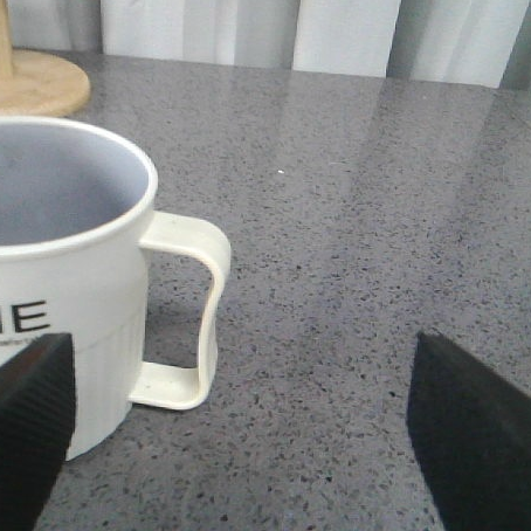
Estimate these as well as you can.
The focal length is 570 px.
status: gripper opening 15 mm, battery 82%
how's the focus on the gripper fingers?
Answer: pretty blurry
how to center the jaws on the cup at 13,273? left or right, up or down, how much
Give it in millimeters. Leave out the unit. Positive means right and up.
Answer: -61, 11
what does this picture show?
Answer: it shows a white mug on a dark speckled surface, seen from between two dark gripper fingers.
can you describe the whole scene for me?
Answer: a white mug with a squarish handle sits on a dark grey speckled surface, partly cut off at the left edge. a round, light wooden piece is behind it in the top left, and there's something pale with vertical folds or panels along the back. two dark gripper fingers poke in from the bottom corners.
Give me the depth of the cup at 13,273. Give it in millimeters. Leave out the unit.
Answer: 147
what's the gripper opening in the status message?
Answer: the gripper opening is 15 mm.
